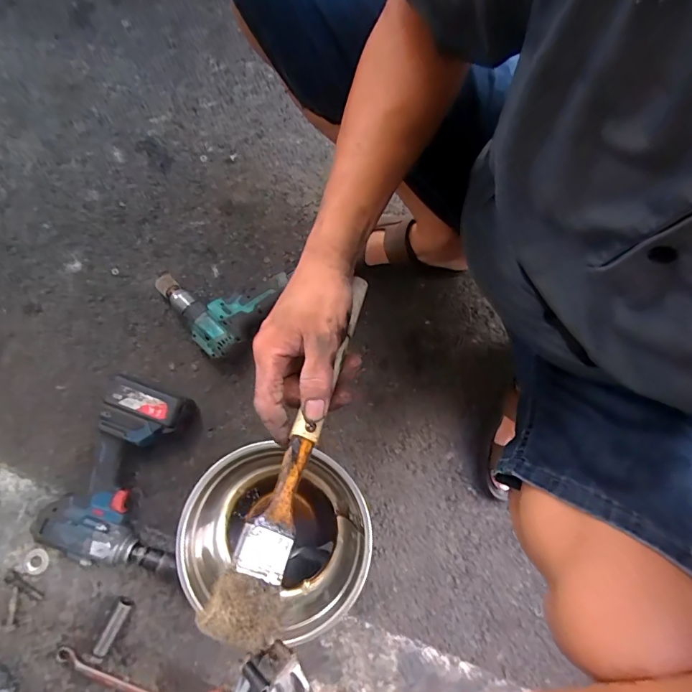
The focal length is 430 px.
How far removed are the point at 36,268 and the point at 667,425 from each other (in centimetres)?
87.0

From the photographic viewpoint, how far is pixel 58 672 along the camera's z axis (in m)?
0.594

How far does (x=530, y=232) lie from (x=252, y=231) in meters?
0.533

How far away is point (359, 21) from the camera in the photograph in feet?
1.329

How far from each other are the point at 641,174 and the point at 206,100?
31.20 inches

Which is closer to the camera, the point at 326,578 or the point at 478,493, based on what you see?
the point at 326,578

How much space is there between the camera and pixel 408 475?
2.195 feet

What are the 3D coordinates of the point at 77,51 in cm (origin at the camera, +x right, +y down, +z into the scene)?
(-50.4, -55.3, 80.7)

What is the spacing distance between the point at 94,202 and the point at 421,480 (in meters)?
0.712

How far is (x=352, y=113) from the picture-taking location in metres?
0.340

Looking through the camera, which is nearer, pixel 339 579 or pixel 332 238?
pixel 332 238

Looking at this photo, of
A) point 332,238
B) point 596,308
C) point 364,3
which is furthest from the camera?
point 364,3

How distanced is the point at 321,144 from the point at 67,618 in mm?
844

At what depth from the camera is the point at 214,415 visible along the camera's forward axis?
67.4cm

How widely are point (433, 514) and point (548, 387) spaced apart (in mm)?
332

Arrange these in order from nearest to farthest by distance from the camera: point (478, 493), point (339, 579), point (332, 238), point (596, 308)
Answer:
point (596, 308) → point (332, 238) → point (339, 579) → point (478, 493)

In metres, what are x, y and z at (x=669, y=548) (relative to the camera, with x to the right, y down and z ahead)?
(0.202, 0.127, 0.269)

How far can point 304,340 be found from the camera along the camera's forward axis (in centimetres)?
31.8

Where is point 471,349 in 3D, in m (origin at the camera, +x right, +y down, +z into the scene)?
(0.206, 0.007, 0.709)

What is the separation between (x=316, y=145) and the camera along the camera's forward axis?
77.6 centimetres

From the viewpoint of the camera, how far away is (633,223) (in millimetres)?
222

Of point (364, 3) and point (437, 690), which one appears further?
point (437, 690)

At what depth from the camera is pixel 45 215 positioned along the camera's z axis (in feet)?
2.378
